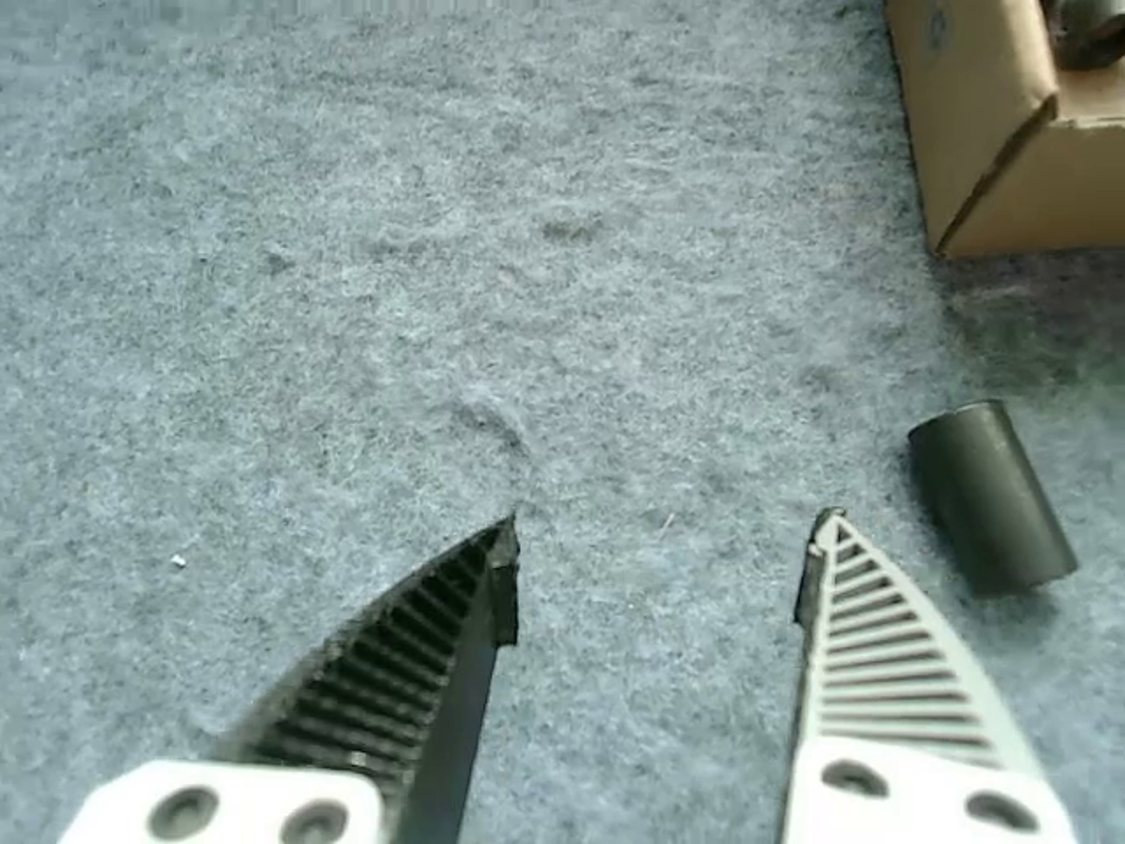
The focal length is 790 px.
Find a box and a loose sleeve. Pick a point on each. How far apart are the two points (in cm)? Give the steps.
Box: pixel (994, 130), depth ≈ 13.4 cm
Loose sleeve: pixel (990, 496), depth ≈ 14.3 cm
Gap across the image ≈ 6.2 cm
Depth gap = 14.3 - 13.4 = 0.9 cm
Distance = √(gap across the image² + depth gap²) = √(6.2² + 0.9²) = 6.3 cm
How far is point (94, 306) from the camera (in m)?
0.197
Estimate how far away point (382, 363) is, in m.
0.182
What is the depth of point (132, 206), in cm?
20.3
